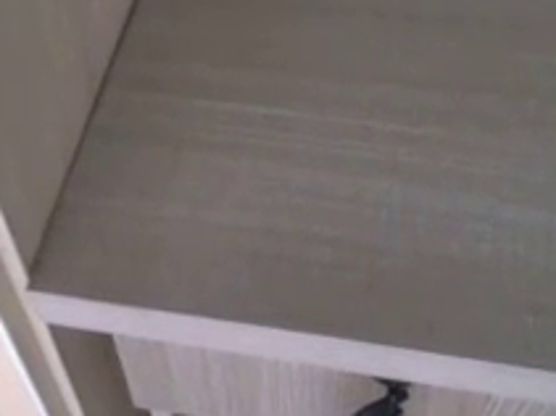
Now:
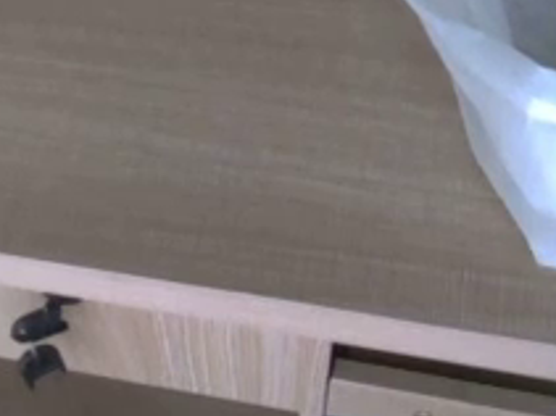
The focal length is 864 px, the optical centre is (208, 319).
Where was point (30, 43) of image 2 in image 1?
[333, 101]
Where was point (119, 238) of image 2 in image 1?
[499, 326]
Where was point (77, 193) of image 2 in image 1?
[436, 274]
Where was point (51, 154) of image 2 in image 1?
[394, 228]
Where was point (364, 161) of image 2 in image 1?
out of view
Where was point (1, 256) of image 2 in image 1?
[371, 348]
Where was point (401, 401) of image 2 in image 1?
out of view
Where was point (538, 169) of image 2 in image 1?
out of view
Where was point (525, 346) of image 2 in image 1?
out of view
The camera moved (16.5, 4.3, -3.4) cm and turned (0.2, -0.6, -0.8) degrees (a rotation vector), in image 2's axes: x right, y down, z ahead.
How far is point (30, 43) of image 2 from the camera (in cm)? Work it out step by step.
Same point in image 1: (333, 101)
Lens distortion: small
With the camera's turn undone = (333, 101) rotated by (-0.2, 0.6, 0.8) degrees = (345, 106)
Shift in x = 345 - 30 = 315 px
Pixels from centre = 345 - 208 = 137 px
Depth = (focal length · move right - pixels from centre · move ahead) / shift = (864 · 16.5 - 137 · (-3.4)) / 315 = (14256 - (-465.8)) / 315 = 14721.8 / 315 = 46.7 cm
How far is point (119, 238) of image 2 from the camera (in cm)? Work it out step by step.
Same point in image 1: (499, 326)
Lens distortion: small
With the camera's turn undone = (499, 326) rotated by (-0.2, 0.6, 0.8) degrees = (509, 333)
Shift in x = 509 - 119 = 390 px
Pixels from centre = 509 - 208 = 301 px
Depth = (focal length · move right - pixels from centre · move ahead) / shift = (864 · 16.5 - 301 · (-3.4)) / 390 = (14256 - (-1023.4)) / 390 = 15279.4 / 390 = 39.2 cm
